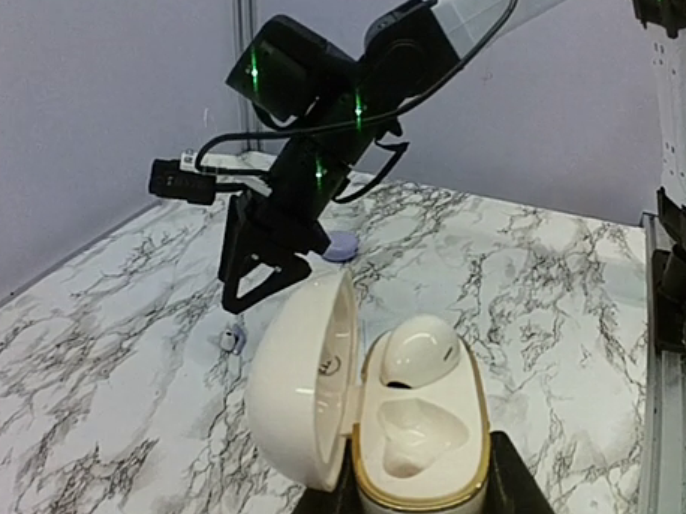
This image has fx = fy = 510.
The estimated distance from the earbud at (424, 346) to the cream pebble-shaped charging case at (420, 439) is 20 millimetres.
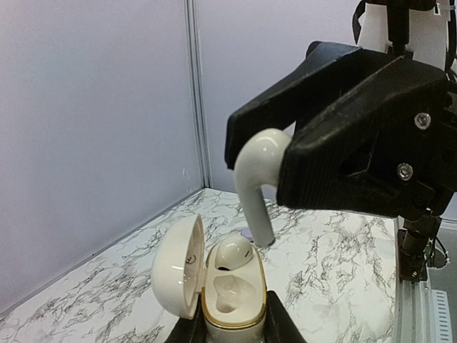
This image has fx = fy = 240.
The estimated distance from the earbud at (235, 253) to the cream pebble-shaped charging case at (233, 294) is 19 millimetres.
